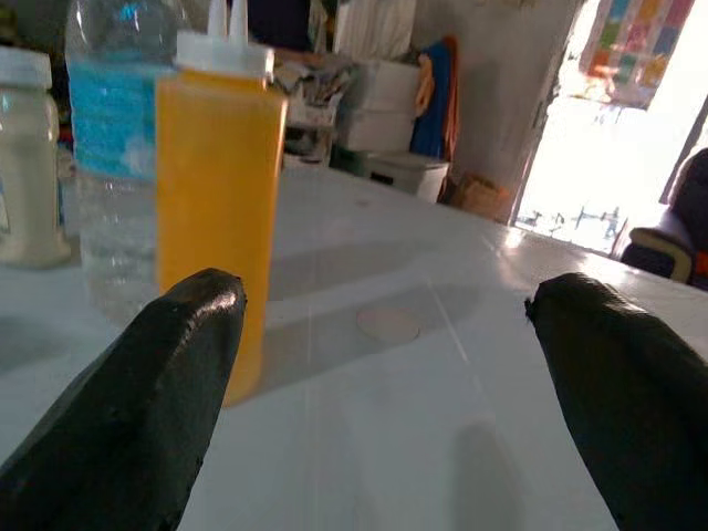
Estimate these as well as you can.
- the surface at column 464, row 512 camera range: 0.180 m
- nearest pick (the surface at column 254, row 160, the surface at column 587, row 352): the surface at column 587, row 352
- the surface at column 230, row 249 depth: 0.179 m
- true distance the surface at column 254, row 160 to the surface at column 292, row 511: 0.132 m
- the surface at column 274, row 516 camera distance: 0.164 m
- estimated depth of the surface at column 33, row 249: 0.292 m
